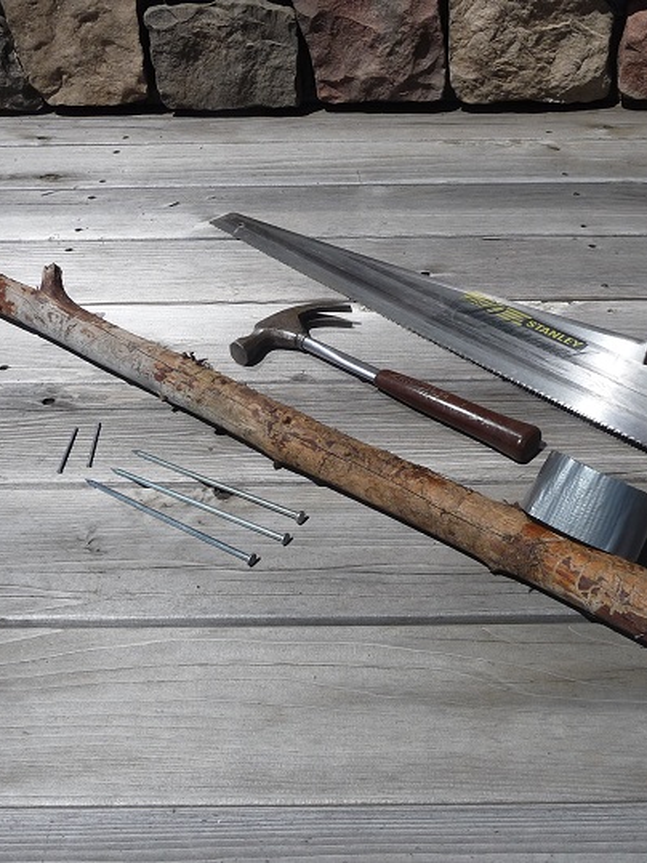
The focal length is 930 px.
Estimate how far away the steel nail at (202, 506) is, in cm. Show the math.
Edge pixels: (116, 473), (290, 542)
Real size ≈ 15.2 cm
Size in the image = √((290 − 116)² + (542 − 473)²) = 187 px
Depth = focal length × real size ÷ size in the image = 930 × 15.2 ÷ 187 = 75.6 cm
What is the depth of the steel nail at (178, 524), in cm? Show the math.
Edge pixels: (90, 479), (257, 562)
Real size ≈ 15.0 cm
Size in the image = √((257 − 90)² + (562 − 479)²) = 186 px
Depth = focal length × real size ÷ size in the image = 930 × 15.0 ÷ 186 = 75.0 cm
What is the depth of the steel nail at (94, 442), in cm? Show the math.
Edge pixels: (100, 422), (88, 468)
Real size ≈ 4.1 cm
Size in the image = √((100 − 88)² + (468 − 422)²) = 48 px
Depth = focal length × real size ÷ size in the image = 930 × 4.1 ÷ 48 = 79.4 cm
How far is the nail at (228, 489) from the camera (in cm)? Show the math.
Edge pixels: (136, 450), (307, 520)
Real size ≈ 15.4 cm
Size in the image = √((307 − 136)² + (520 − 450)²) = 185 px
Depth = focal length × real size ÷ size in the image = 930 × 15.4 ÷ 185 = 77.4 cm
